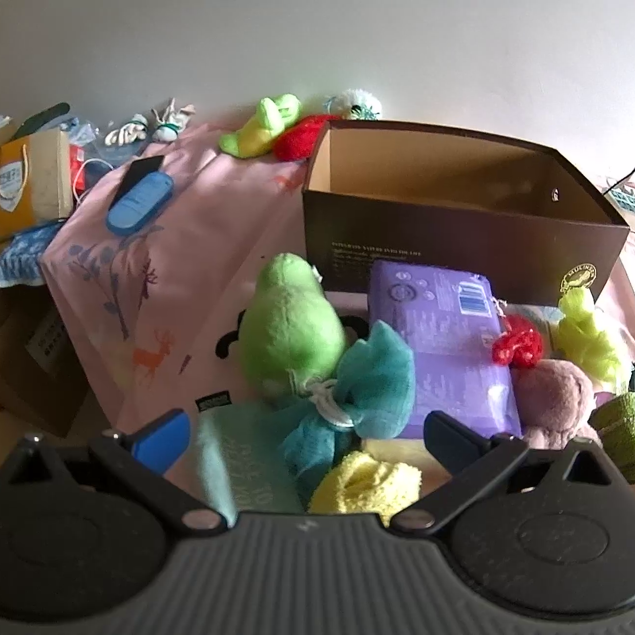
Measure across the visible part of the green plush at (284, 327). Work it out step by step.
True size ~ 7.3 cm
Endpoints: (238, 348), (332, 306)
Apparent size = sqrt((332 - 238)**2 + (348 - 306)**2) = 103 px
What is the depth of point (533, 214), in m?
0.444
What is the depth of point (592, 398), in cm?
18.8
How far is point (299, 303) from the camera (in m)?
0.246
